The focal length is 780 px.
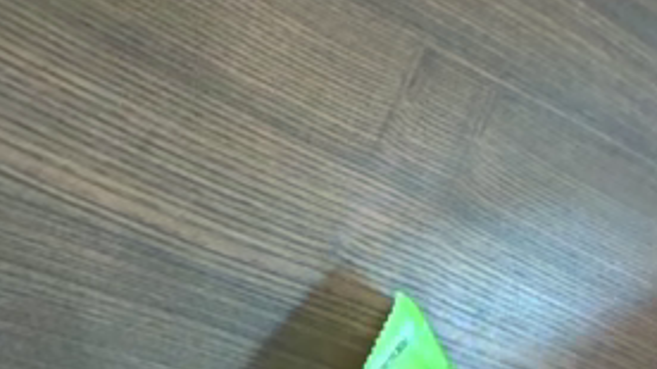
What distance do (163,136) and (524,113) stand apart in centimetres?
14.3

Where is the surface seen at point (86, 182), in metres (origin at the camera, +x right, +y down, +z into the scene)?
(-0.073, -0.001, 0.229)

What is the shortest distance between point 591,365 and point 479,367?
0.189 ft

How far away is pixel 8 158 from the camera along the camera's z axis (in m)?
0.218

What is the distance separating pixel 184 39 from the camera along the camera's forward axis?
0.779ft

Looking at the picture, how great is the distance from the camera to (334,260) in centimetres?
27.1

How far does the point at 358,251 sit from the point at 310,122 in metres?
0.049

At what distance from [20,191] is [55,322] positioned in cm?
4.1

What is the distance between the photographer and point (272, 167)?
0.841 ft

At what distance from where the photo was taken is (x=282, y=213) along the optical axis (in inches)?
10.24

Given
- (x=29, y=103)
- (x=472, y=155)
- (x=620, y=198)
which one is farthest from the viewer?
(x=620, y=198)

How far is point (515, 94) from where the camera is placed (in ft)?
0.981

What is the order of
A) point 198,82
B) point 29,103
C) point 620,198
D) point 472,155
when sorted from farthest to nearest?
point 620,198 → point 472,155 → point 198,82 → point 29,103

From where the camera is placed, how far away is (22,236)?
0.222 meters

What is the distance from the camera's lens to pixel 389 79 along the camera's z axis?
0.896 feet

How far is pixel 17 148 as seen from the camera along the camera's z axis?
0.219 m

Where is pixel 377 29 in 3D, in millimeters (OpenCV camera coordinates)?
(17, -54, 268)

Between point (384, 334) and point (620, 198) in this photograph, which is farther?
point (620, 198)

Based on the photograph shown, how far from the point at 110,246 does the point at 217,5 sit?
3.24 inches

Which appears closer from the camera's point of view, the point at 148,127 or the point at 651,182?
the point at 148,127

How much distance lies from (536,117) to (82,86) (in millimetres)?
174

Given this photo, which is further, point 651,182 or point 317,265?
point 651,182

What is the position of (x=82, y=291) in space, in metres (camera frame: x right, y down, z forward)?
(-0.075, 0.032, 0.232)
